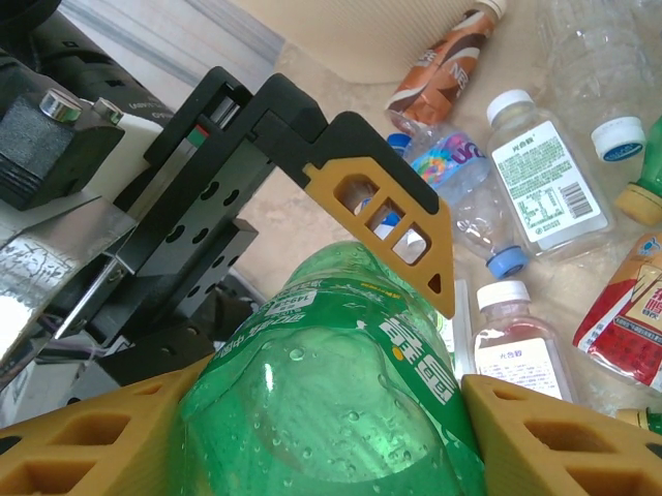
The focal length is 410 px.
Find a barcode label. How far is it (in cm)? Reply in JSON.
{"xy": [573, 195], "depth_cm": 30.8}
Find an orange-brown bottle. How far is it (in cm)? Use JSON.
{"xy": [421, 102], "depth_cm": 41.5}
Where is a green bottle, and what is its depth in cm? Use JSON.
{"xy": [329, 398], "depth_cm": 7.1}
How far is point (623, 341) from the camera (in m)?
0.253
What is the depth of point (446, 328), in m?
0.352
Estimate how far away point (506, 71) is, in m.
0.418
